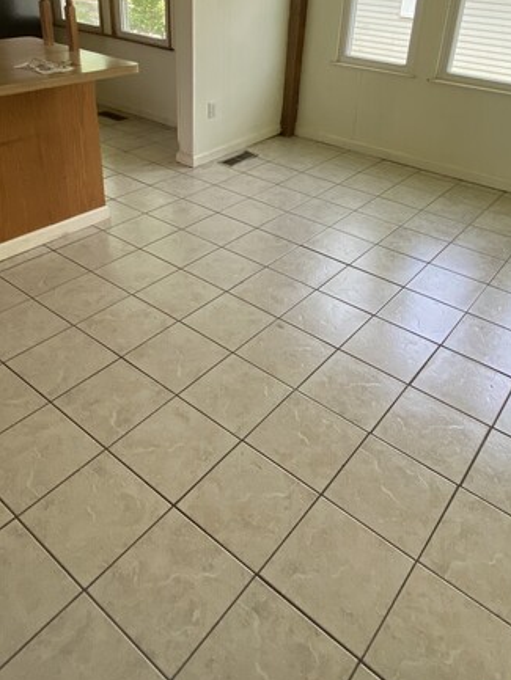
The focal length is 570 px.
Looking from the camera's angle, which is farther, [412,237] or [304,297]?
[412,237]

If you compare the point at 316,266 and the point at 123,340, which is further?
the point at 316,266

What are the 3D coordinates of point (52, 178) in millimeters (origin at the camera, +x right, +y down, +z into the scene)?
(-1119, -910, 3049)

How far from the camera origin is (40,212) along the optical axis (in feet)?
10.2

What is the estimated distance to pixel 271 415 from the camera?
2.26 meters

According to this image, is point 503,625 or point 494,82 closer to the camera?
point 503,625

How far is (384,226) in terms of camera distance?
351 cm

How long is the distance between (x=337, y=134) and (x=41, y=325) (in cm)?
305

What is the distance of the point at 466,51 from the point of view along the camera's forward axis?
3683mm

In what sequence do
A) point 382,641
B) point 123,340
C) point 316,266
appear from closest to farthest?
point 382,641, point 123,340, point 316,266

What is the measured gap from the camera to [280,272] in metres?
3.05

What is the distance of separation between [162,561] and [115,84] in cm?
454

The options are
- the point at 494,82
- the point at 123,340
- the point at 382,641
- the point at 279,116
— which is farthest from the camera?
the point at 279,116

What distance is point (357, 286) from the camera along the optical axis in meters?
2.97

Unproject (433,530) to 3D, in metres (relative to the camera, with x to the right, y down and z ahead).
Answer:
(0.55, 0.56, 1.93)

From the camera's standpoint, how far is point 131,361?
2.45 meters

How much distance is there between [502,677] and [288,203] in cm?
276

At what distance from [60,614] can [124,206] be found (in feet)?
8.18

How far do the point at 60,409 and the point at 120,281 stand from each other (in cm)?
88

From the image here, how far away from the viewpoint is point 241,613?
5.60 feet

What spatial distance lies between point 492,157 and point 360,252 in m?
1.52

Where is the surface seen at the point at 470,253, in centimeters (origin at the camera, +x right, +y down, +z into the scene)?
(126, -53, 329)

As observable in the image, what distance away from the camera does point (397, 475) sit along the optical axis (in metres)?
2.08
